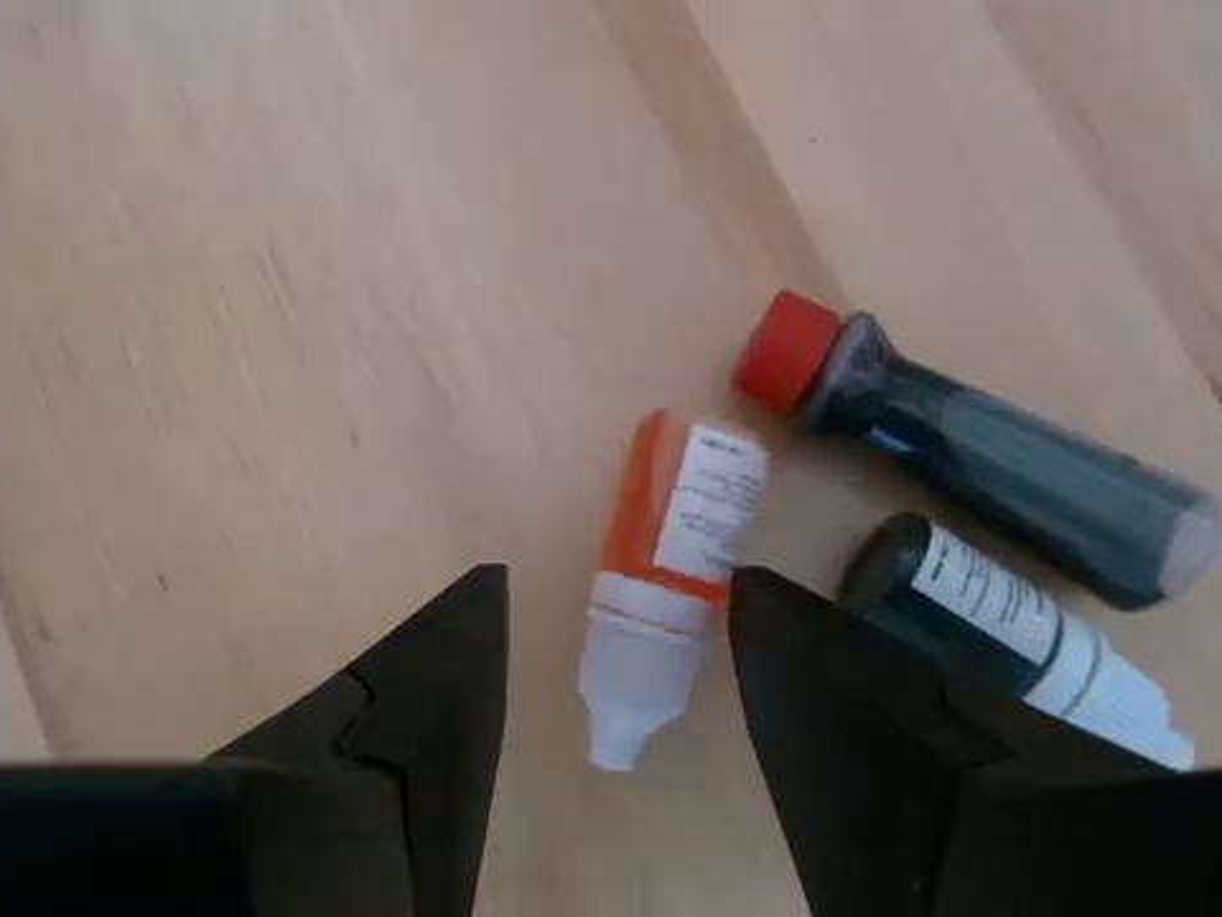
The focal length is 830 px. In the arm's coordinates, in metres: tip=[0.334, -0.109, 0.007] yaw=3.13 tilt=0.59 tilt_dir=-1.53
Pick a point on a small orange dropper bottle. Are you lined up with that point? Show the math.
Small orange dropper bottle: at (665, 574)
Spot straight below the gripper: (625, 609)
Offset right in the image ≈ 0.005 m
Offset up in the image ≈ 0.004 m
Image right, in the arm's axes = (cos(yaw), sin(yaw)) = (cos(3.13), sin(3.13)) = (-1.000, 0.012)
Image up, in the arm's axes = (-sin(yaw), cos(yaw)) = (-0.012, -1.000)
Move = offset right · image right + offset up · image up = 0.005 · (-1.000, 0.012) + 0.004 · (-0.012, -1.000) = (-0.005, -0.004) m
Goal = tip + move = (0.334, -0.109) + (-0.005, -0.004) = (0.329, -0.113) m
Length of the move = √((-0.005)² + (-0.004)²) = 0.006 m
Lined up (within 0.02 m)? 0.006 < 0.02, so yes
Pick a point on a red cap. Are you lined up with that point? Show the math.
Red cap: at (787, 352)
Spot straight below the gripper: (625, 609)
Offset right in the image ≈ 0.023 m
Offset up in the image ≈ 0.034 m
Image right, in the arm's axes = (cos(yaw), sin(yaw)) = (cos(3.13), sin(3.13)) = (-1.000, 0.012)
Image up, in the arm's axes = (-sin(yaw), cos(yaw)) = (-0.012, -1.000)
Move = offset right · image right + offset up · image up = 0.023 · (-1.000, 0.012) + 0.034 · (-0.012, -1.000) = (-0.023, -0.034) m
Goal = tip + move = (0.334, -0.109) + (-0.023, -0.034) = (0.311, -0.143) m
Length of the move = √((-0.023)² + (-0.034)²) = 0.041 m
Lined up (within 0.02 m)? 0.041 ≥ 0.02, so no
